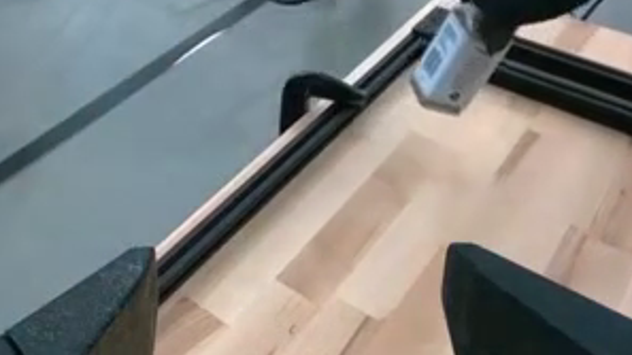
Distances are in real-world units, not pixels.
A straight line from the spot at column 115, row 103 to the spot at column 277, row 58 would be 0.56 m long.
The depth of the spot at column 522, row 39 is 0.77 m.
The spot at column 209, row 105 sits 2.09 m from the camera.
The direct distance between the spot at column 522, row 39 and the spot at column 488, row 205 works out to 0.25 m.
